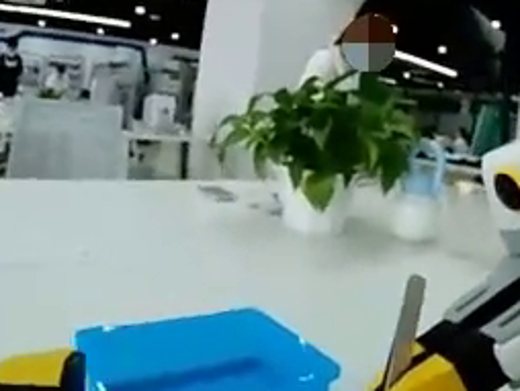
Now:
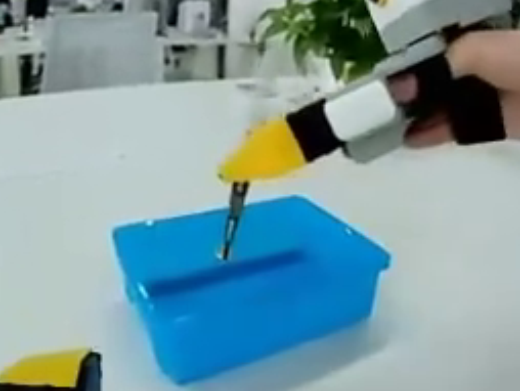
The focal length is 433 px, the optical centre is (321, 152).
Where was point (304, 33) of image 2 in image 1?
[263, 141]
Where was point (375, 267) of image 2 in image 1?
[326, 377]
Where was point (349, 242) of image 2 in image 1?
[302, 354]
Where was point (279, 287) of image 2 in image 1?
out of view
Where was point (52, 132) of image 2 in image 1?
[15, 221]
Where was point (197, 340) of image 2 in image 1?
out of view
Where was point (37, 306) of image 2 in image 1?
out of view
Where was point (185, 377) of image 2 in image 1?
out of view
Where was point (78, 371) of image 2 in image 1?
on the gripper
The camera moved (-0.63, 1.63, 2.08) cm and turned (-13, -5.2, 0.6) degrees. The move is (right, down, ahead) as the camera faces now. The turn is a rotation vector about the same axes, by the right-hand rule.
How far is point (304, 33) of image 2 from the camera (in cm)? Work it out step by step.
Same point in image 1: (263, 141)
Lens distortion: small
With the camera's turn undone = (263, 141) rotated by (13, 5.2, -0.6) degrees = (301, 41)
Shift in y = 41 - 33 = 8 px, too small to triangulate
Depth by eye ~ 79.8 cm
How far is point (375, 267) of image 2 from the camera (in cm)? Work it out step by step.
Same point in image 1: (326, 377)
Lens distortion: too large to triangulate
Depth by eye ~ 28.6 cm
